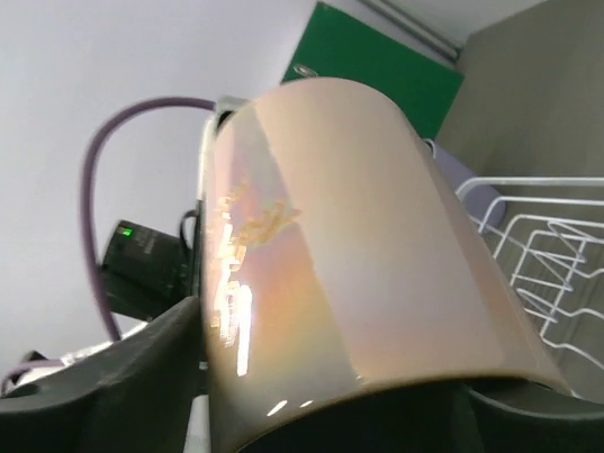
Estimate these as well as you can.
Between the point at [323, 151] and the point at [36, 160], the one closer to the camera is the point at [323, 151].
The camera sees the point at [413, 170] at a depth of 12 centimetres.
The depth of the point at [575, 350] exceeds that of the point at [279, 228] by 27 centimetres.
The point at [571, 119] has a depth from the camera of 51 centimetres.
Measured point to point, the point at [36, 160] and the point at [575, 350] are 81 centimetres apart.
From where the picture was taken, the point at [215, 168] is about 15 centimetres away.
The segment joining the point at [279, 228] and the point at [215, 168] has a length of 5 centimetres.
